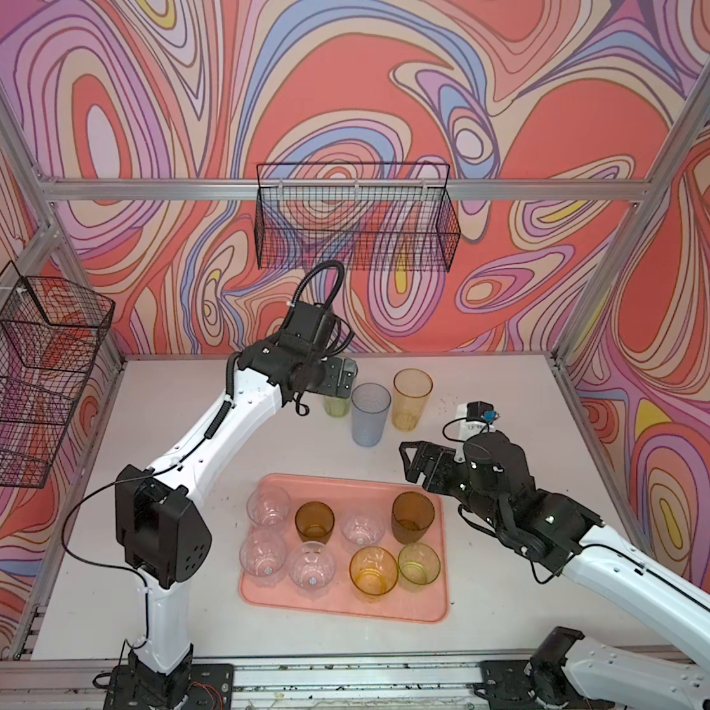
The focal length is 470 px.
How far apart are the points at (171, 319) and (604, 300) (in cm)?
104.8
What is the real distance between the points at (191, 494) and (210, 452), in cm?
5.2
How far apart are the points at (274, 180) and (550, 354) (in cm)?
85.9
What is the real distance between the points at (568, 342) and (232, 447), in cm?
102.8
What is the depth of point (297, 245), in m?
1.03
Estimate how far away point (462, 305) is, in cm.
116.8
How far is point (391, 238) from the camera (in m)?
1.03
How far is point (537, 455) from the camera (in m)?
1.04
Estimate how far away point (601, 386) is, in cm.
110.3
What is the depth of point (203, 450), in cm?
51.8
